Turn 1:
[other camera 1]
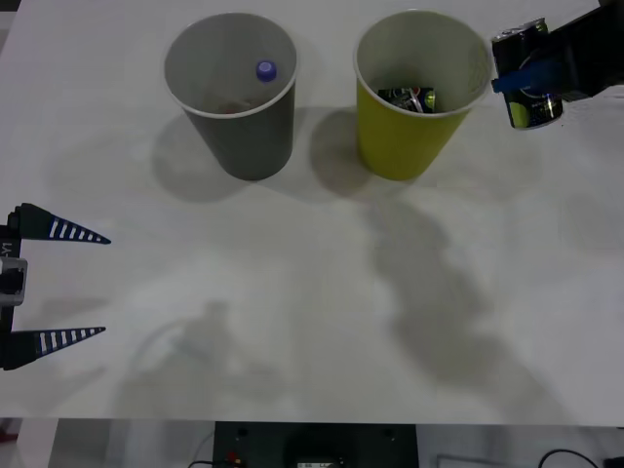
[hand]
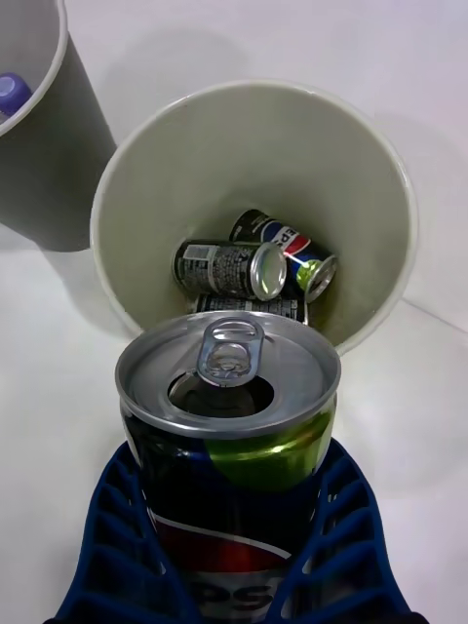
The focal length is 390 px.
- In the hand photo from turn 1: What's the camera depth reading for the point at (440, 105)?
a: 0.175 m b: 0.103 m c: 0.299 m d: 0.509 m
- d
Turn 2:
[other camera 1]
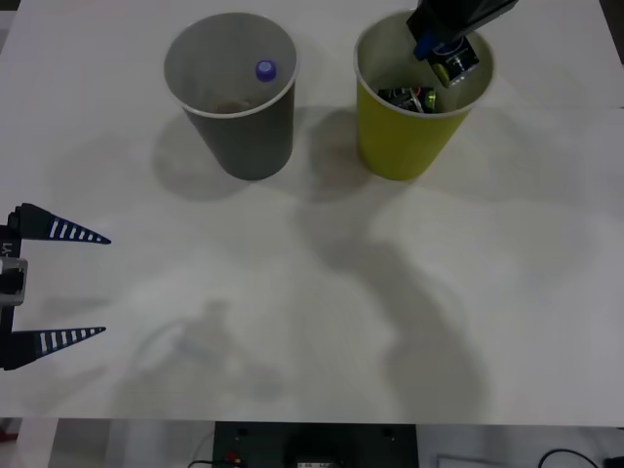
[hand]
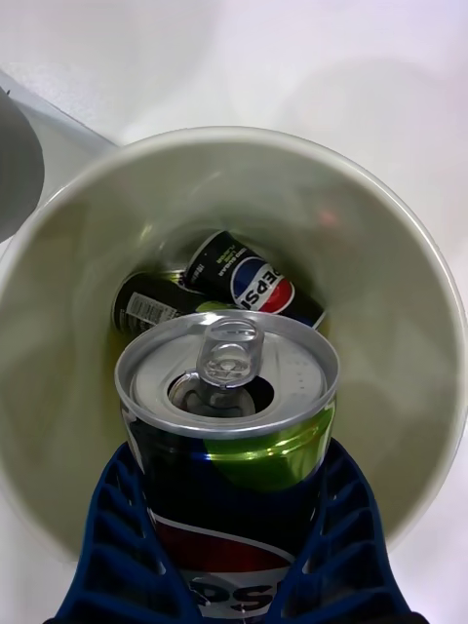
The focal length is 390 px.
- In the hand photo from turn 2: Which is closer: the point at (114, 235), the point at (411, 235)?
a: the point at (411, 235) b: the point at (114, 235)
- a
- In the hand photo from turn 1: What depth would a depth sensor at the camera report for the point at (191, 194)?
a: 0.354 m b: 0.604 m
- a
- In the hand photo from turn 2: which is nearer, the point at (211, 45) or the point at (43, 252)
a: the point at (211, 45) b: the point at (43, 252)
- b
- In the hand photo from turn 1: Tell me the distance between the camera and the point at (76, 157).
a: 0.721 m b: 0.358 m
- b
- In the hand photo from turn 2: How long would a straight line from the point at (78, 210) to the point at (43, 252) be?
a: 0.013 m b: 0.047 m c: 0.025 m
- c
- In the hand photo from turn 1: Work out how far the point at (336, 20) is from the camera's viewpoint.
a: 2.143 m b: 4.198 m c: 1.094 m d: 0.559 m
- d
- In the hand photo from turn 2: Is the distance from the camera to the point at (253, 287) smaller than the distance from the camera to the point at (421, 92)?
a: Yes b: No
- a
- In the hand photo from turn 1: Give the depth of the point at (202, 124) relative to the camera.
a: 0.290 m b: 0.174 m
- a
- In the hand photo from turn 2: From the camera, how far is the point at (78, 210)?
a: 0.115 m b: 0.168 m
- b
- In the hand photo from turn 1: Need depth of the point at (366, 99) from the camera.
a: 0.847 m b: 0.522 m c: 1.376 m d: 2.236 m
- b
